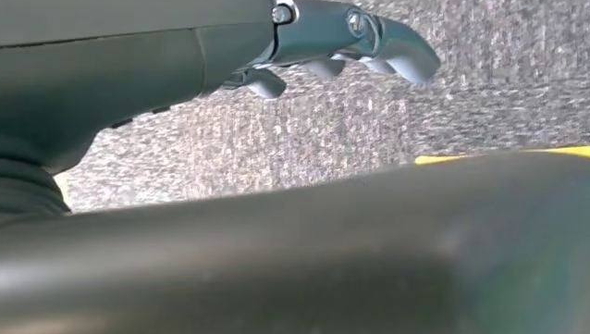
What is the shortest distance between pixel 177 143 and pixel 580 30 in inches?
21.16

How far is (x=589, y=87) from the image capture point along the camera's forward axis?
36.4cm

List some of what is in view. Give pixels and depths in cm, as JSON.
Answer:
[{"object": "carpet", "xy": [528, 52], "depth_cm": 38.6}]

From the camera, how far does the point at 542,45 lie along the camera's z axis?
1.246ft

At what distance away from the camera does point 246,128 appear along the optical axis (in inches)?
22.36

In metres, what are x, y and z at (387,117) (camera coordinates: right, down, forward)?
(0.108, -0.057, 0.467)

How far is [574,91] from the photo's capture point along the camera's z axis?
0.370 metres

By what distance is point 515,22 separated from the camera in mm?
389

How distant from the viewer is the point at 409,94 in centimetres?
45.1

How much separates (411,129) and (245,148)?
23.6 centimetres

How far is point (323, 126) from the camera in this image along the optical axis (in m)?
0.509

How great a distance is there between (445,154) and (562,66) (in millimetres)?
141

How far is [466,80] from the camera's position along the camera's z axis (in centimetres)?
41.8

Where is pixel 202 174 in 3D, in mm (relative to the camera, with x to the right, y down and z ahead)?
(-138, 11, 618)

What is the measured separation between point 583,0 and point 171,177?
0.577 meters
